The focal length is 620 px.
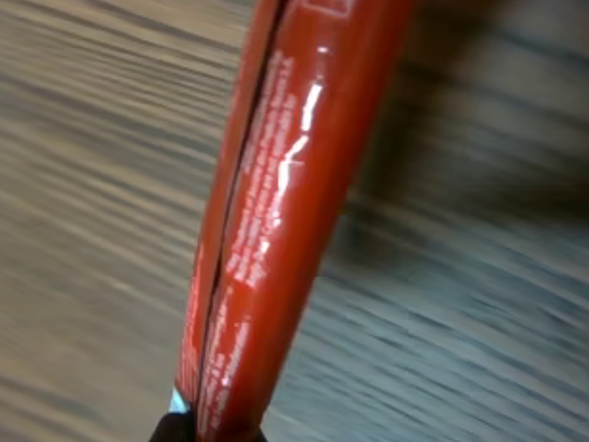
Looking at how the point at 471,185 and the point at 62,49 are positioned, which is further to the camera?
the point at 62,49

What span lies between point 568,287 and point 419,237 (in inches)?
1.03

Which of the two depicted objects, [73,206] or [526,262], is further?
[73,206]

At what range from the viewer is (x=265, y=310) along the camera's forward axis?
0.218 ft

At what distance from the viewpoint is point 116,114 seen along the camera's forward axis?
0.136 meters

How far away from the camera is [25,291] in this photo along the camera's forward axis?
0.168 m

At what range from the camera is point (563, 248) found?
0.111 m

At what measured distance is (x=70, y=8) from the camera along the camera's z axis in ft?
0.427

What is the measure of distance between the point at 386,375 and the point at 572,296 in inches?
1.56

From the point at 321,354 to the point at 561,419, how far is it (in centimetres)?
4.7

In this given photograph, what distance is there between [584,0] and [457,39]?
1.8 cm

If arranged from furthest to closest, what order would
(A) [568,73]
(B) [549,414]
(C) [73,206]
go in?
(C) [73,206]
(B) [549,414]
(A) [568,73]

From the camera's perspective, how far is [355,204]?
122 mm

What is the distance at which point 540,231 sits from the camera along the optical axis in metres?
0.111

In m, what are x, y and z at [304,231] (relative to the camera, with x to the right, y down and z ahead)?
(0.001, 0.001, 0.064)

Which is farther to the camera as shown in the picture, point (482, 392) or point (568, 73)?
point (482, 392)

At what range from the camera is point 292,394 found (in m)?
0.144

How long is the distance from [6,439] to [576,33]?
199 mm

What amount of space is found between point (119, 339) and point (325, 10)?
124mm

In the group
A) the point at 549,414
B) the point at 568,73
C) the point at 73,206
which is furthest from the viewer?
the point at 73,206

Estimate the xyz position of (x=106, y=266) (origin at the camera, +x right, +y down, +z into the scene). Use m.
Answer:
(-0.048, 0.011, 0.153)

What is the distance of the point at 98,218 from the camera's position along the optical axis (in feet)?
0.485

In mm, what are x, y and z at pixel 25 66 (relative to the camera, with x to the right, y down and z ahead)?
(-64, -37, 140)
